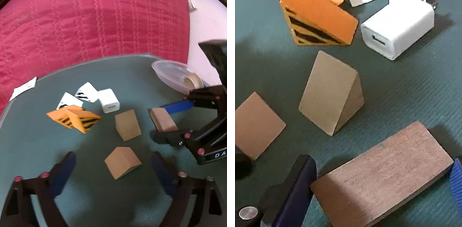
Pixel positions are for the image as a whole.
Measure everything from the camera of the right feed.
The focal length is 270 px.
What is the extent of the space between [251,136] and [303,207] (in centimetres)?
6.8

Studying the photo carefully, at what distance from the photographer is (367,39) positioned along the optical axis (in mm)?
174

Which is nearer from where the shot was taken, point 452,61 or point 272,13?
point 452,61

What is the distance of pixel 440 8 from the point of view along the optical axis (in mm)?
196

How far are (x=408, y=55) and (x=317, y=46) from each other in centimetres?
6.6

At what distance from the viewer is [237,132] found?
0.475 ft

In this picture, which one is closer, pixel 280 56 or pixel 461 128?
pixel 461 128

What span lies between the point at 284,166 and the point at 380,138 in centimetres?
5.3

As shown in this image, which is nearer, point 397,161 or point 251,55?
point 397,161

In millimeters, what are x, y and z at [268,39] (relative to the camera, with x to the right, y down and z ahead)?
(-66, -59, 206)

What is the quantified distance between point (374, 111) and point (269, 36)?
116 mm

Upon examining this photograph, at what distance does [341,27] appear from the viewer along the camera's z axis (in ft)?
0.603

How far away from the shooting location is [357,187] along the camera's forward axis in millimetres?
100

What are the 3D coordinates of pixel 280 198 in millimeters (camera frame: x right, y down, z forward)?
(-22, 28, 82)

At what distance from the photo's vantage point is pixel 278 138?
5.93 inches

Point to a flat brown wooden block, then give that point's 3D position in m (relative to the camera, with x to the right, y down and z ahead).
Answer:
(381, 182), at (0.012, 0.027, 0.100)

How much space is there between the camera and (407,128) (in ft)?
0.371

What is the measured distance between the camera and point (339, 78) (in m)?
0.138
